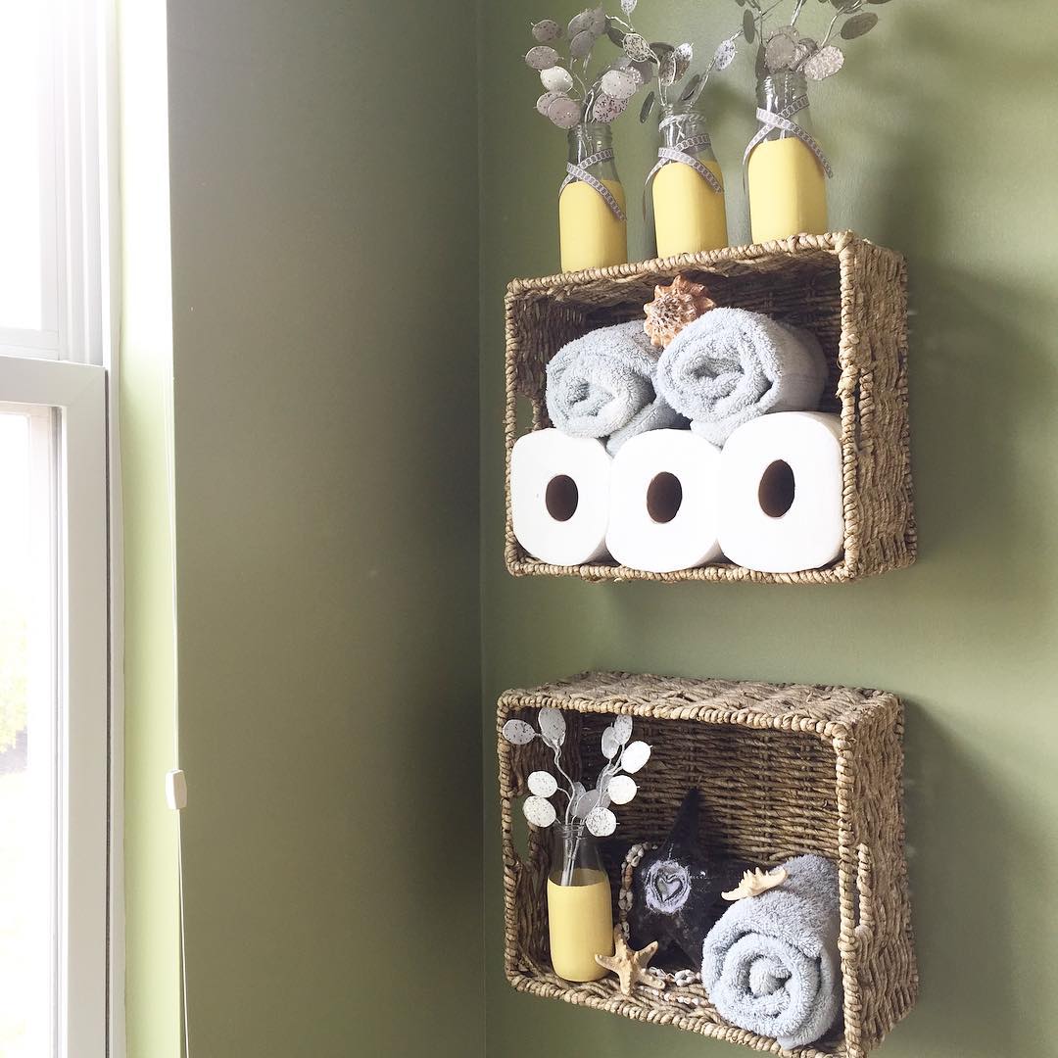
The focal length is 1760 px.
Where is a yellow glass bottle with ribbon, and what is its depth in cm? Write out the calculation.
Location: (785, 163)
Edge pixels: (783, 72), (788, 235)
Apparent size = √((788 - 783)² + (235 - 72)²) = 163 px
Physical size ≈ 12.5 cm
Distance = focal length × physical size / apparent size = 1760 × 12.5 / 163 = 135.0 cm
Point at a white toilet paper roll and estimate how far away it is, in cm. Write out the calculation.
Location: (783, 492)
Edge pixels: (772, 572), (793, 411)
Apparent size = √((793 - 772)² + (572 - 411)²) = 162 px
Physical size ≈ 12.2 cm
Distance = focal length × physical size / apparent size = 1760 × 12.2 / 162 = 132.5 cm
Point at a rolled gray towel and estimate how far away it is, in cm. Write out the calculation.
Location: (740, 370)
Edge pixels: (657, 379), (824, 361)
Apparent size = √((824 - 657)² + (379 - 361)²) = 168 px
Physical size ≈ 12.9 cm
Distance = focal length × physical size / apparent size = 1760 × 12.9 / 168 = 135.1 cm
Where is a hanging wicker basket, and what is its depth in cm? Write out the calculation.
Location: (778, 289)
Edge pixels: (507, 320), (904, 409)
Apparent size = √((904 - 507)² + (409 - 320)²) = 407 px
Physical size ≈ 31.9 cm
Distance = focal length × physical size / apparent size = 1760 × 31.9 / 407 = 137.9 cm
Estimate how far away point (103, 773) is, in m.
1.381
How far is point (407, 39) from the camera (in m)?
1.578
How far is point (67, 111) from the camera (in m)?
1.387
